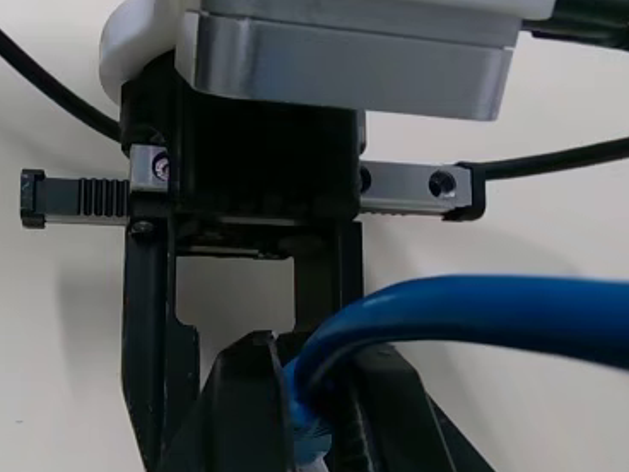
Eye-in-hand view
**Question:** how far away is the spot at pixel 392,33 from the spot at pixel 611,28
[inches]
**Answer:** approximately 1.6 inches

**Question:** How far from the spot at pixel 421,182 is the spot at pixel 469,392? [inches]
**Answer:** approximately 2.9 inches

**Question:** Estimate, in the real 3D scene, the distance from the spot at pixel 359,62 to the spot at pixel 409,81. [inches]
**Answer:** approximately 0.3 inches

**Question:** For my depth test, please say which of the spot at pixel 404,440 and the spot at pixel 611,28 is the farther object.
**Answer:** the spot at pixel 611,28

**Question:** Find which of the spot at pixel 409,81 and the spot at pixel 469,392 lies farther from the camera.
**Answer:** the spot at pixel 469,392

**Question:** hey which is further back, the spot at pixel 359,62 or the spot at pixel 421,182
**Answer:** the spot at pixel 421,182

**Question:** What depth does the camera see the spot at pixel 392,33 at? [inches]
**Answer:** approximately 3.4 inches

